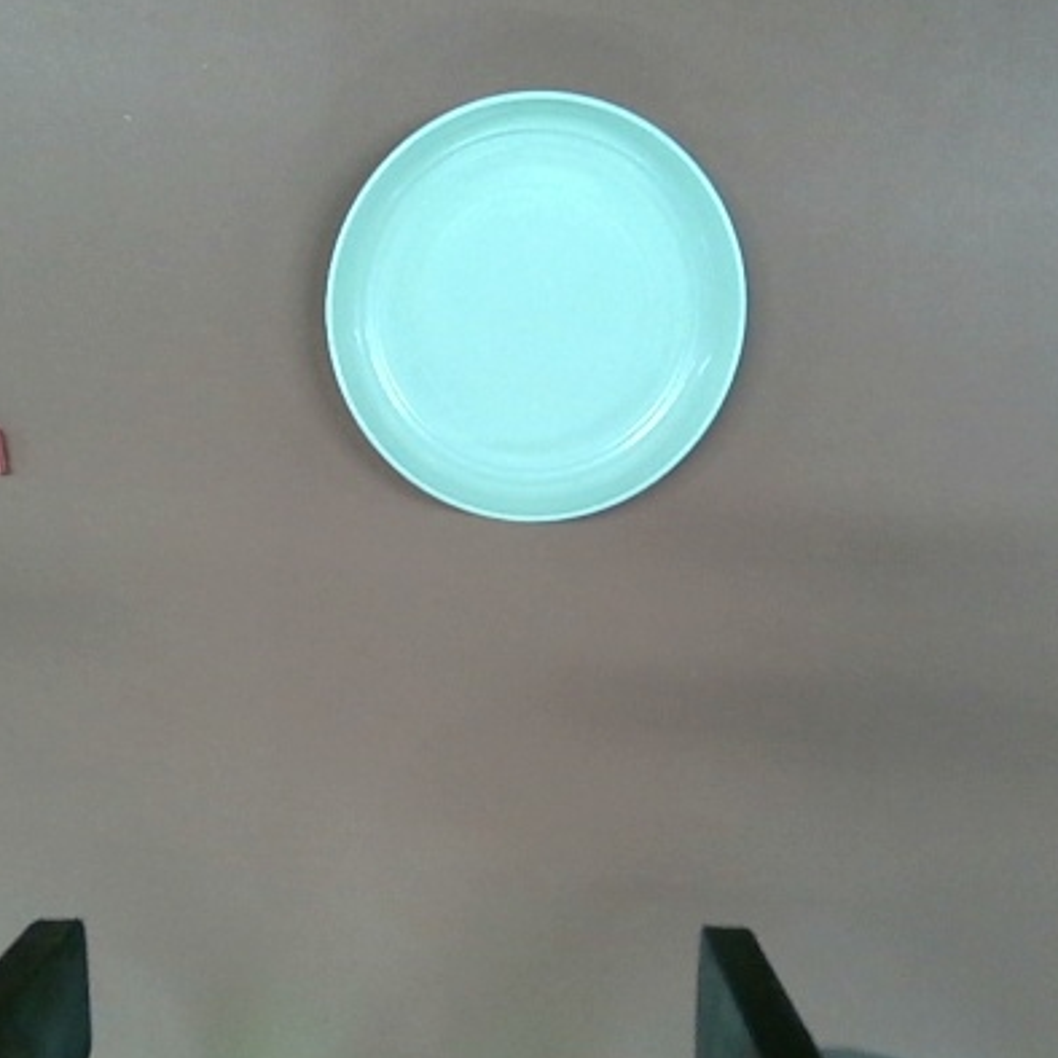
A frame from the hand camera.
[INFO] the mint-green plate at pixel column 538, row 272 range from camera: 50.4cm
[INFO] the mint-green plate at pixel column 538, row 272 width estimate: 19.7cm
